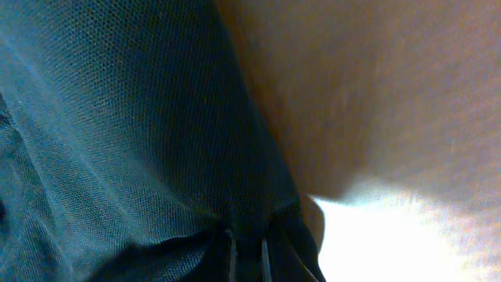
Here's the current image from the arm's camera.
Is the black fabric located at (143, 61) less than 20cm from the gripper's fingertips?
yep

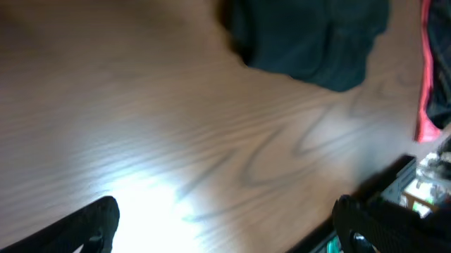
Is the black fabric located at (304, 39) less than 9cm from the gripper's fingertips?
nope

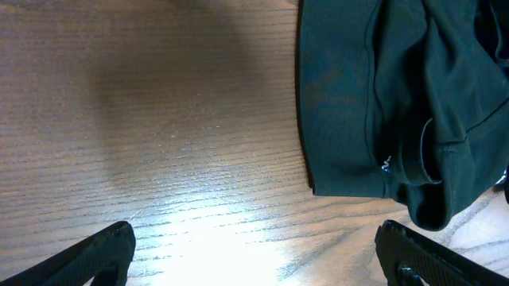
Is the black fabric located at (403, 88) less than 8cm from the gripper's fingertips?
nope

